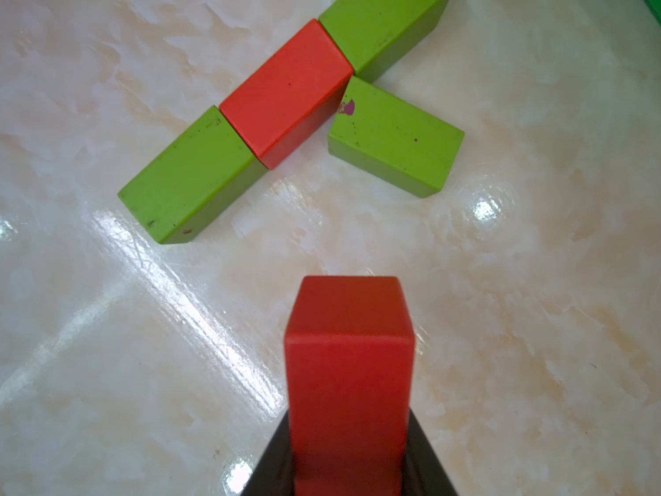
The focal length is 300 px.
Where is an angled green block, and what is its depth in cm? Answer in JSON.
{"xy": [375, 30], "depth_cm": 14.4}
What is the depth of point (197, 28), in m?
0.17
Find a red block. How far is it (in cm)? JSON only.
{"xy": [287, 98], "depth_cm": 14.3}
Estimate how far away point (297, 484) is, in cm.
7.7
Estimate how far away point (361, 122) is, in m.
0.15
